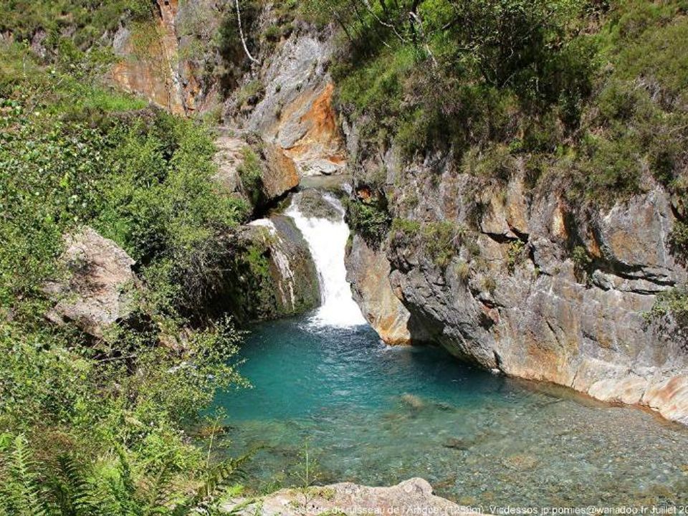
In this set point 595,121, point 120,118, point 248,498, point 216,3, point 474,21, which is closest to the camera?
point 248,498

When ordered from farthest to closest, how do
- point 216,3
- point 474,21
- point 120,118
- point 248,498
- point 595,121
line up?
point 216,3 > point 120,118 > point 474,21 > point 595,121 > point 248,498

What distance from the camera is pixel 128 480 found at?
17.6 feet

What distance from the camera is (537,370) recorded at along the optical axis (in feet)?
45.0

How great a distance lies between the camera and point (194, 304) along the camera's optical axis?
18656 mm

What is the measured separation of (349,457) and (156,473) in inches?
243

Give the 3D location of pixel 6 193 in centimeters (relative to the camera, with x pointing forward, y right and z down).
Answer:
(730, -416, -79)

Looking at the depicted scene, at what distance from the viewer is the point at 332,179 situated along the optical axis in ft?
95.5

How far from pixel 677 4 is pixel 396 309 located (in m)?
10.3

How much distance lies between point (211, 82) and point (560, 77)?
97.2 feet

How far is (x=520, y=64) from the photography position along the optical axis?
15.2 m

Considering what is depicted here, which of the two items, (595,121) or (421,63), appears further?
(421,63)

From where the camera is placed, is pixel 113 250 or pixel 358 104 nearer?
pixel 113 250

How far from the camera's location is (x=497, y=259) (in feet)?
46.5

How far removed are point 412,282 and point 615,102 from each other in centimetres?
638

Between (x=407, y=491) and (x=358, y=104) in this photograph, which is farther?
(x=358, y=104)

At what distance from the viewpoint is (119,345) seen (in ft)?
37.9

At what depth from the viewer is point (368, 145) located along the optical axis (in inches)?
689

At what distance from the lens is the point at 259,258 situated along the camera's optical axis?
21.7m

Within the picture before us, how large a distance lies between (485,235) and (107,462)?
1012cm

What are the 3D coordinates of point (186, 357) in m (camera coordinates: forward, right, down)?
(10.03, -2.66, 1.69)

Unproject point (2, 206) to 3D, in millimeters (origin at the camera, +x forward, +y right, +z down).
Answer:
(7832, -4510, -686)

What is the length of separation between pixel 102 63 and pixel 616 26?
11.7 m
